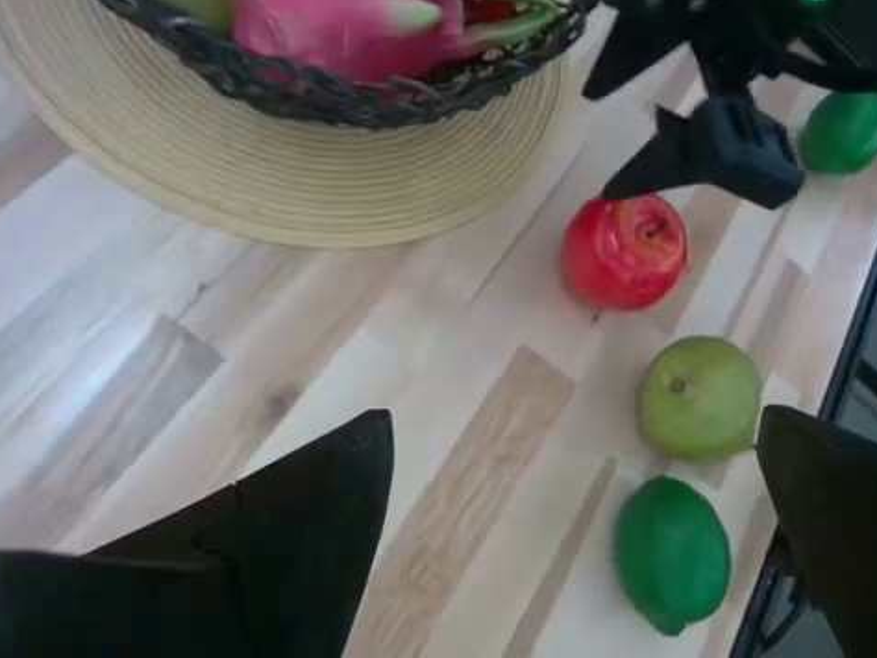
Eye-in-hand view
To set a block down between the dragon fruit at pixel column 370, row 37 and the red apple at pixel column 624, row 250 in the image, which side of the red apple should it go on, right or left? Left
To swap the red apple and the dragon fruit at pixel column 370, row 37, which way should someone at the camera slide the red apple, right or left? Left
If the green pear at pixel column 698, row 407 slid sideways at a constant speed, which way, left or right, would get it out of the photo sooner? Right
If the image were cropped to keep only x < width / 2, would the green pear be cut out? Yes
Treating the image as a 2D array with row 0 at the bottom, is the green pear in a higher-numbered row than the dragon fruit at pixel column 370, row 37? No
